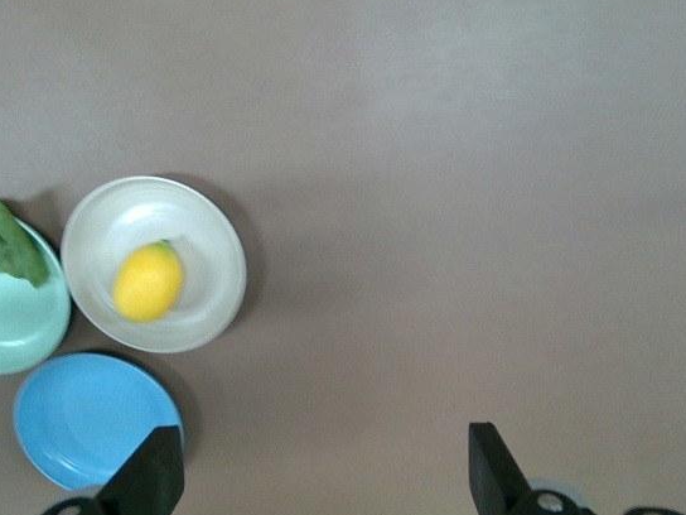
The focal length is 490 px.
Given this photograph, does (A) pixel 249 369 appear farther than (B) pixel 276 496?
No

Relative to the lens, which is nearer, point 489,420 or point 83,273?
point 83,273

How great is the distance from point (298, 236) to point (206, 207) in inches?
4.06

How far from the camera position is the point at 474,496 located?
142 mm

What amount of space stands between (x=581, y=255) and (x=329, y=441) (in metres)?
0.372

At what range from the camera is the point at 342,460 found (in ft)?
2.018

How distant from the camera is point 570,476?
0.603 meters

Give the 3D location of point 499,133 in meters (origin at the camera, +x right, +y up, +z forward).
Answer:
(0.163, 0.129, 0.501)

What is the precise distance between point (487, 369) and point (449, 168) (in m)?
0.241

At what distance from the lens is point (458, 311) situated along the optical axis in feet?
1.821

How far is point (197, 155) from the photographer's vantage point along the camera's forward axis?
52.6cm

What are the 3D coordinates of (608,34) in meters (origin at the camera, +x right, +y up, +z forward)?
(0.264, 0.221, 0.471)

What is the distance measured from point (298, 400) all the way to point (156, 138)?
0.342 metres

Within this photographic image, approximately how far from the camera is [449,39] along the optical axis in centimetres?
48.1

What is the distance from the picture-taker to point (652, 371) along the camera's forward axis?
561 millimetres

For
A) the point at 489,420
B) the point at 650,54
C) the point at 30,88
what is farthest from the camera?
the point at 489,420

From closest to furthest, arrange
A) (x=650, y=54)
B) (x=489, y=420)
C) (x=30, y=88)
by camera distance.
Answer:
(x=650, y=54) → (x=30, y=88) → (x=489, y=420)

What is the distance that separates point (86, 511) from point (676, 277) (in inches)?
23.77

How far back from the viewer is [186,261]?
549 millimetres

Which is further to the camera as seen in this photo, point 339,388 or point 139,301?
point 339,388

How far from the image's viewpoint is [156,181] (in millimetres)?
516

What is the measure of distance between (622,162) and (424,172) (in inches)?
8.22

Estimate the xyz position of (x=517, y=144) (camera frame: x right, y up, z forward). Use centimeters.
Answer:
(18.3, 11.8, 50.3)
